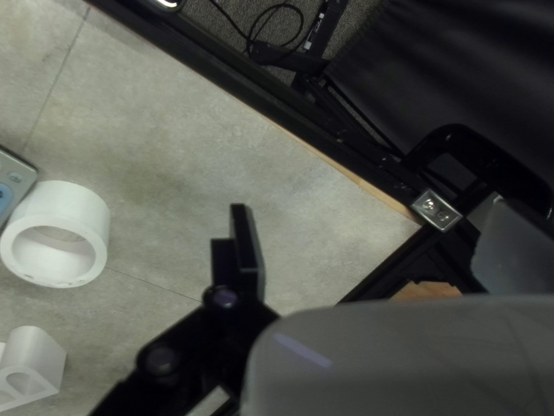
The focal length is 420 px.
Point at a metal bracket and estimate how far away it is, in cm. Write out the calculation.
Location: (435, 210)
Edges: (419, 196), (453, 225)
Apparent size = √((453 - 419)² + (225 - 196)²) = 45 px
True size ≈ 3.5 cm
Distance from the camera = focal length · true size / apparent size = 420 · 3.5 / 45 = 32.7 cm
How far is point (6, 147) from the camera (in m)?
0.257
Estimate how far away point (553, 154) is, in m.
0.579
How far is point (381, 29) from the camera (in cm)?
98.7
